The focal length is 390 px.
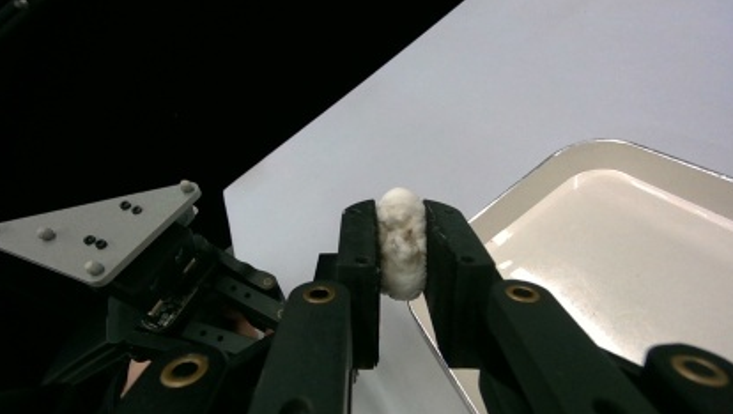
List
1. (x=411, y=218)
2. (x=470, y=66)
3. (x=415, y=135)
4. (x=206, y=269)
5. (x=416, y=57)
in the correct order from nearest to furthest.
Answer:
1. (x=411, y=218)
2. (x=206, y=269)
3. (x=415, y=135)
4. (x=470, y=66)
5. (x=416, y=57)

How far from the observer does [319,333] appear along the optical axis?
59 mm

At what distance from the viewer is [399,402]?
0.665 feet

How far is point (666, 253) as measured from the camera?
0.577ft

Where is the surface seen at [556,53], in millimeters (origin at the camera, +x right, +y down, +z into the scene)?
(162, -131, 327)

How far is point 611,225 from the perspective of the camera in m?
0.20

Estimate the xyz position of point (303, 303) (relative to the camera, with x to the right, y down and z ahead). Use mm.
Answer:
(-11, 17, 67)

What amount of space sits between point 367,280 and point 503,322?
26mm

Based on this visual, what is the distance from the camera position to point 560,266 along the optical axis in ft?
0.66

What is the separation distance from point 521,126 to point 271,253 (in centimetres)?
24.4

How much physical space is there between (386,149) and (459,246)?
30.1cm

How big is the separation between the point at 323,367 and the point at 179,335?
0.17 metres

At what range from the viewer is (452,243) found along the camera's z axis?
82 mm

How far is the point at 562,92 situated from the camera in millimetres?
291

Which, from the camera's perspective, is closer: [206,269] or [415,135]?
[206,269]

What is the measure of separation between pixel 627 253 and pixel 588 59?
185 millimetres

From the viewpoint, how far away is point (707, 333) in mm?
150

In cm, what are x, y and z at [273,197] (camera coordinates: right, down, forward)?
(-10.6, -1.1, 44.1)

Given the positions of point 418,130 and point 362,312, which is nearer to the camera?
point 362,312

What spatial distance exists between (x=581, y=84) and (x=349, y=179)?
20.9 centimetres

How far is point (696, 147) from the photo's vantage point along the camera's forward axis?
205mm

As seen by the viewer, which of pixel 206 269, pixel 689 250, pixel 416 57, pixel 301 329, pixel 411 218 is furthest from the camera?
pixel 416 57

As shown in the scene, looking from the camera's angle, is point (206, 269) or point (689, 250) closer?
point (689, 250)
